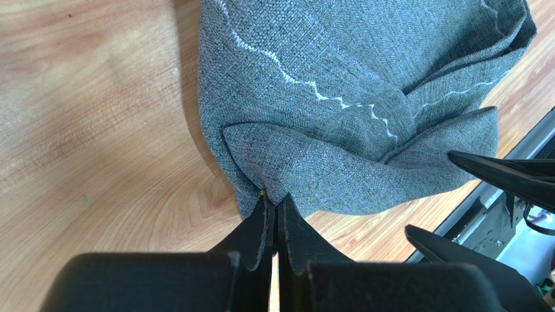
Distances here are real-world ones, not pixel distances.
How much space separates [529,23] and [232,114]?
9.05 inches

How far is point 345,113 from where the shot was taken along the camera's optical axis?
0.579 ft

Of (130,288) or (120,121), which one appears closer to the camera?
(130,288)

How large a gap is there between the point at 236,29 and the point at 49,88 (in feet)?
0.234

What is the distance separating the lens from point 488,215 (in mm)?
349

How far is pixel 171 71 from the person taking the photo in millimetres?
123

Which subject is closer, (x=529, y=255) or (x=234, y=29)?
(x=234, y=29)

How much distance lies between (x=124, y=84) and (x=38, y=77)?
26 millimetres

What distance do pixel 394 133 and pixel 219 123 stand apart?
0.399ft

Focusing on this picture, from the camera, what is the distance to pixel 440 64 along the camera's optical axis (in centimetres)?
21.5

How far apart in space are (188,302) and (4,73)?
11.2cm

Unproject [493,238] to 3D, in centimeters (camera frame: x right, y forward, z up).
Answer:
(27.3, 36.9, -10.4)

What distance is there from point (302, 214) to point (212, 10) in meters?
0.103

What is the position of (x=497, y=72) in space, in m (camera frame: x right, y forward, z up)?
(0.158, 0.212, 0.060)

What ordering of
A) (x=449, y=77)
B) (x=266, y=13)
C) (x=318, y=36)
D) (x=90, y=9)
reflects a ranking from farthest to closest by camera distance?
1. (x=449, y=77)
2. (x=318, y=36)
3. (x=266, y=13)
4. (x=90, y=9)

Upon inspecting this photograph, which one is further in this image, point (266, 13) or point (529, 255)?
point (529, 255)

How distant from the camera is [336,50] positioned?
0.157m

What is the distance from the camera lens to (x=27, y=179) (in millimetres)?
107

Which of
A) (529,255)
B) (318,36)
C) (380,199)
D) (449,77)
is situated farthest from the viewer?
(529,255)

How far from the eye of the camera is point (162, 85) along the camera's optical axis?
0.123m

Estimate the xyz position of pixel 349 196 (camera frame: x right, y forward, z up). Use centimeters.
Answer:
(3.8, 15.9, -2.2)

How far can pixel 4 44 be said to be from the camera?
94 millimetres

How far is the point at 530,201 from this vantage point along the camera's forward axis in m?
0.137
